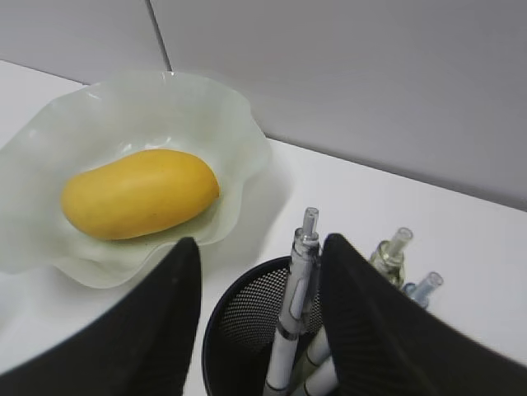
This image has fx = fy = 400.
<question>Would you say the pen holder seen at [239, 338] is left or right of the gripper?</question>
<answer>left</answer>
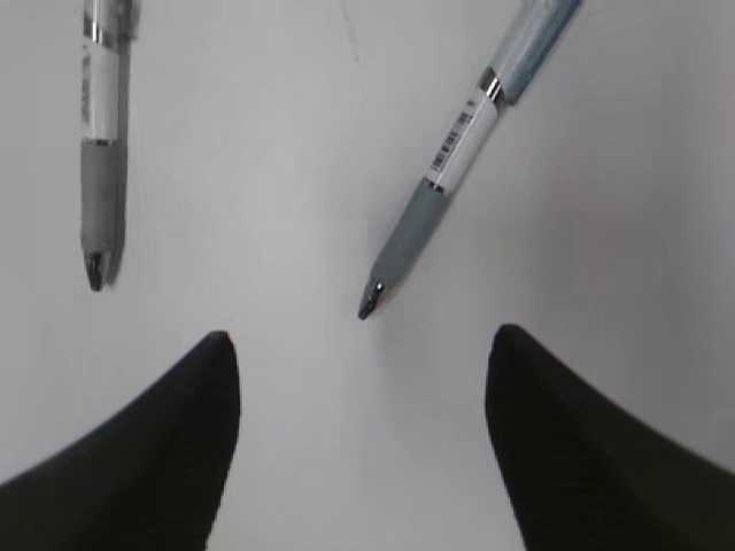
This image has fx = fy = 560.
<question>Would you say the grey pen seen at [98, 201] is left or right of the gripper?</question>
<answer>left</answer>
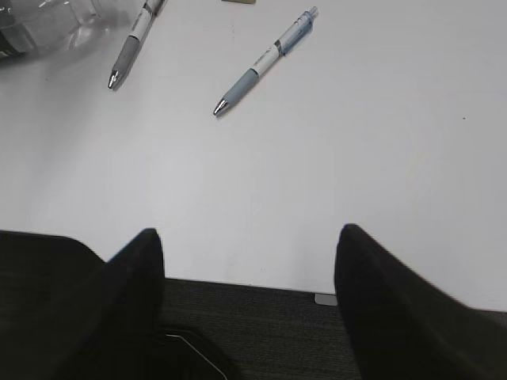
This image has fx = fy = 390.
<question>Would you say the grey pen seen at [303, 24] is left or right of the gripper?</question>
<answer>right</answer>
